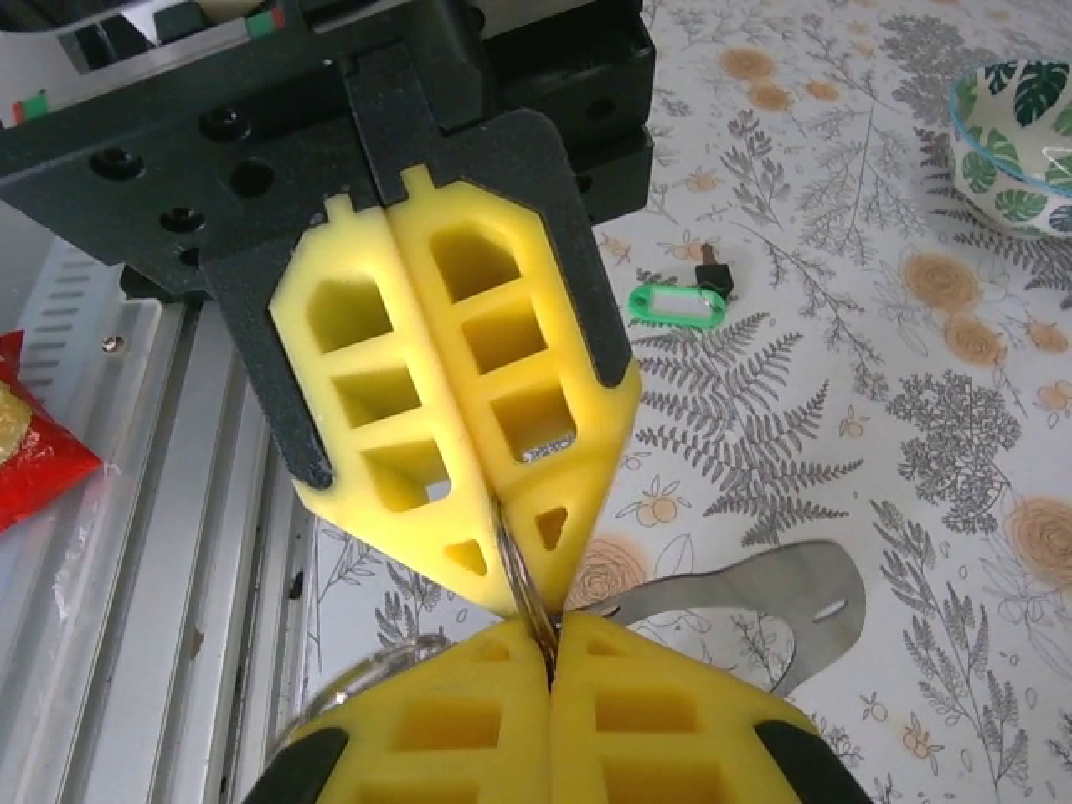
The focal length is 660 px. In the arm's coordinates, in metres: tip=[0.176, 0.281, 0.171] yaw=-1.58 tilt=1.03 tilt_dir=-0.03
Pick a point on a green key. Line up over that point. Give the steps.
Green key: pixel (675, 302)
Where the gripper would land: (528, 761)
Gap right in the image ≈ 0.074 m
Gap up in the image ≈ 0.203 m
Image right, in the arm's axes = (cos(yaw), sin(yaw)) = (cos(-1.58), sin(-1.58)) = (-0.009, -1.000)
Image up, in the arm's axes = (-sin(yaw), cos(yaw)) = (1.000, -0.009)
Move = gap right × image right + gap up × image up = 0.074 × (-0.009, -1.000) + 0.203 × (1.000, -0.009) = (0.202, -0.076) m
Goal = tip + move = (0.176, 0.281) + (0.202, -0.076) = (0.378, 0.205) m
Distance to move = √(0.202² + (-0.076)²) = 0.216 m
Lined up already (within 0.02 m)? 0.216 ≥ 0.02, so no
